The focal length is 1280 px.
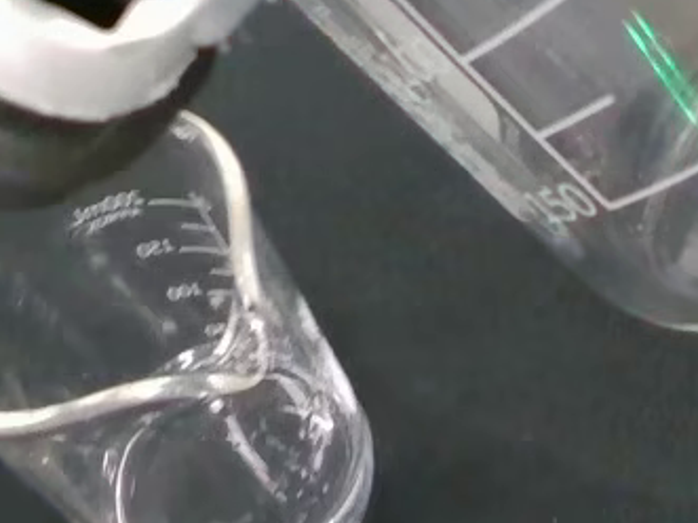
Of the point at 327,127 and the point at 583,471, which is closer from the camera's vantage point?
the point at 583,471

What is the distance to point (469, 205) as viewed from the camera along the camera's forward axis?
0.34 meters

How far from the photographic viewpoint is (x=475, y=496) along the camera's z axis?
0.29 metres

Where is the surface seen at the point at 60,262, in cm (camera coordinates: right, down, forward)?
(-6.1, 0.0, 27.2)

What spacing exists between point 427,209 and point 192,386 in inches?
5.53

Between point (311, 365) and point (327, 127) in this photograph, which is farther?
point (327, 127)

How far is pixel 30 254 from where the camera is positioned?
10.42 inches

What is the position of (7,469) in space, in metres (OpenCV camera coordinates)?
(-0.087, 0.053, 0.327)

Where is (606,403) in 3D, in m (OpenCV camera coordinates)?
(0.058, 0.032, 0.293)

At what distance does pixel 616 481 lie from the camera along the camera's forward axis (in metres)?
0.28

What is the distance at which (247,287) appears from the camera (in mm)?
221

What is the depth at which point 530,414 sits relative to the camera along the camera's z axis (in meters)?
0.30

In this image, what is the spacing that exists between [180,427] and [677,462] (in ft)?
0.37

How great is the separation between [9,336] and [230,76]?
0.15 m

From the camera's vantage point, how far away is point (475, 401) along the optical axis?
30.2cm

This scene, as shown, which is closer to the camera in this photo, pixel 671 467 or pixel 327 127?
pixel 671 467

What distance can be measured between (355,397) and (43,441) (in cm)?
9.6

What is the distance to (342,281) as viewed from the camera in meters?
0.33

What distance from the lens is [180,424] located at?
0.24 metres
